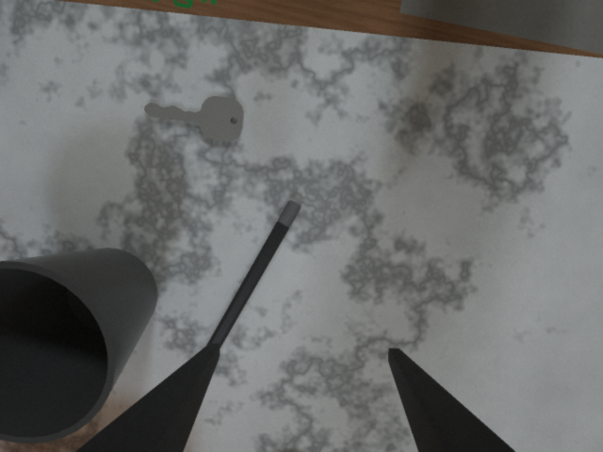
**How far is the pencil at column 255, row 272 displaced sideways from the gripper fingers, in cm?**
left 2.9 cm

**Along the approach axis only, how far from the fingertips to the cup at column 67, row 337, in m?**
about 0.065 m

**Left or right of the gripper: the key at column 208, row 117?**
left

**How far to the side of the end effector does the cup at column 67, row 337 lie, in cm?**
left 13.7 cm

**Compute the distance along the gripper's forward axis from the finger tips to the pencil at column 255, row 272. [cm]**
about 7.7 cm

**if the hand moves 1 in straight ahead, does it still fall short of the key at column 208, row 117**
yes

